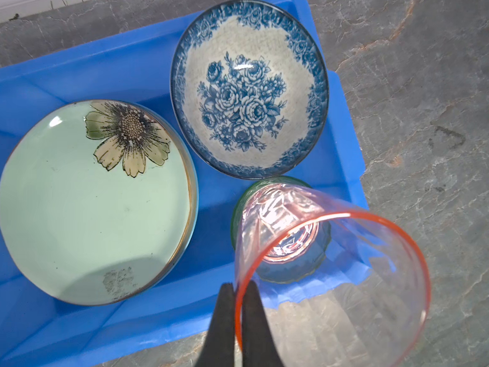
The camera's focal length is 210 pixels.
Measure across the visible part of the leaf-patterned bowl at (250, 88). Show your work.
True size ~ 11.6 cm
Edge pixels: (170, 89), (328, 89)
Size in pixels = 328 - 170 = 158 px
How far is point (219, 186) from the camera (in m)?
0.271
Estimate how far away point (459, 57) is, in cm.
29.1
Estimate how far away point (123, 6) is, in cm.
29.2
